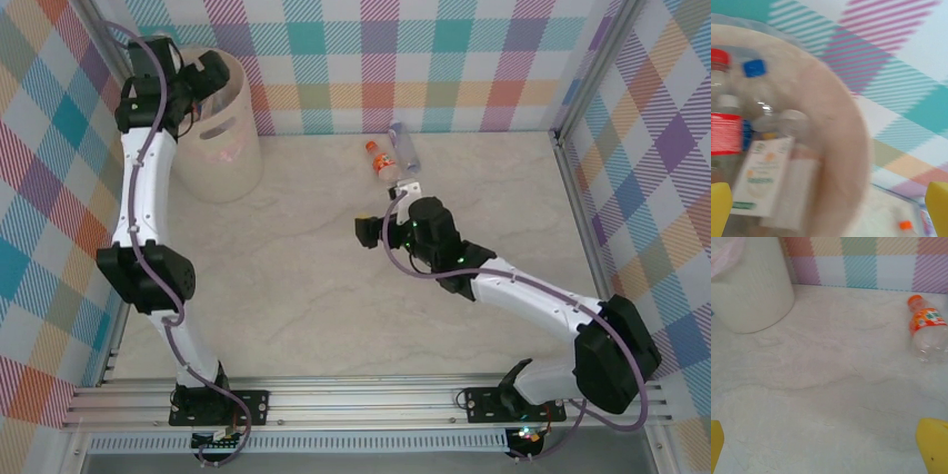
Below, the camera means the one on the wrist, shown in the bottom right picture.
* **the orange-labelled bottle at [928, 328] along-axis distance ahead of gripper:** 23 centimeters
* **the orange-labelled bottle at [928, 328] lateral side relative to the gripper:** right
